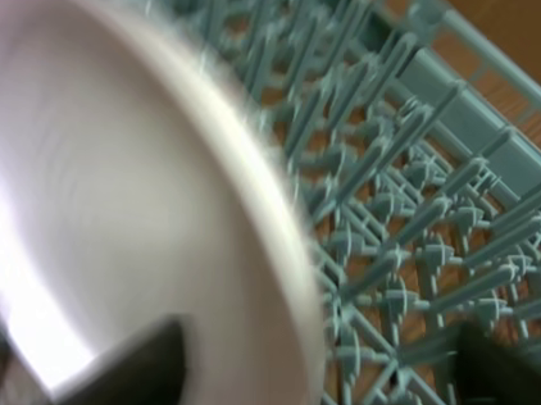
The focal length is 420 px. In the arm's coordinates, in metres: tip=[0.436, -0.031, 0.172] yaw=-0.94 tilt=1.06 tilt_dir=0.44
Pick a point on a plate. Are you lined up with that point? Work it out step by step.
Plate: at (67, 164)
Spot straight below the gripper: (313, 342)
Gap right in the image ≈ -0.077 m
Gap up in the image ≈ 0.060 m
Image right, in the arm's axes = (cos(yaw), sin(yaw)) = (cos(-0.94), sin(-0.94)) = (0.590, -0.808)
Image up, in the arm's axes = (-sin(yaw), cos(yaw)) = (0.808, 0.590)
Move = gap right × image right + gap up × image up = -0.077 × (0.590, -0.808) + 0.060 × (0.808, 0.590) = (0.003, 0.098) m
Goal = tip + move = (0.436, -0.031) + (0.003, 0.098) = (0.439, 0.067) m
Distance to move = √(0.003² + 0.098²) = 0.098 m
Lined up (within 0.02 m)? 0.098 ≥ 0.02, so no
